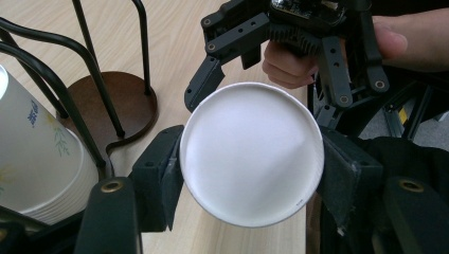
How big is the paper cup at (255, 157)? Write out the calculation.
Actual size: about 5.1 cm
Endpoints: (192, 115), (310, 194)
Size in pixels = sqrt((310 - 192)^2 + (194 - 115)^2) = 142 px
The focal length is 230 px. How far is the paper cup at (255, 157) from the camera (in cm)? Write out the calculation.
Distance from the camera = focal length * actual size / size in pixels = 230 * 5.1 / 142 = 8.3 cm
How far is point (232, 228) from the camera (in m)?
0.222
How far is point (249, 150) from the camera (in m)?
0.085
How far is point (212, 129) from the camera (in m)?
0.086
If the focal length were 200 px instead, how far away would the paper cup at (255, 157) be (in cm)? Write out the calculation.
Distance from the camera = focal length * actual size / size in pixels = 200 * 5.1 / 142 = 7.2 cm
